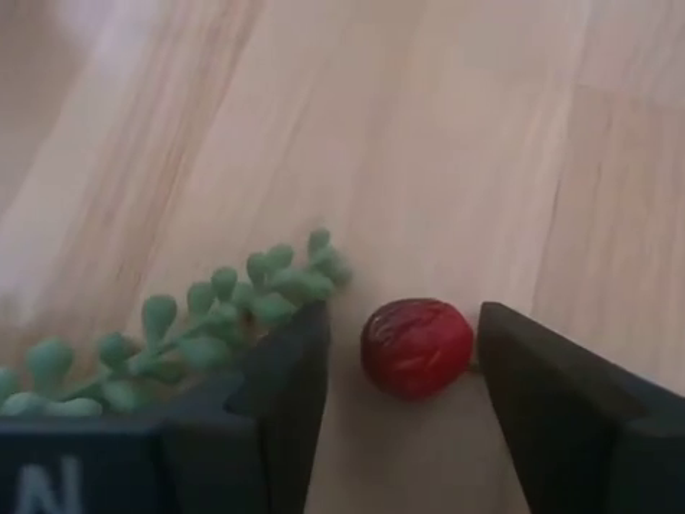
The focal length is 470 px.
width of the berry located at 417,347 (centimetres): 2.3
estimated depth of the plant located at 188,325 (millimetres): 106
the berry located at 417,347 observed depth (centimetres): 9.1
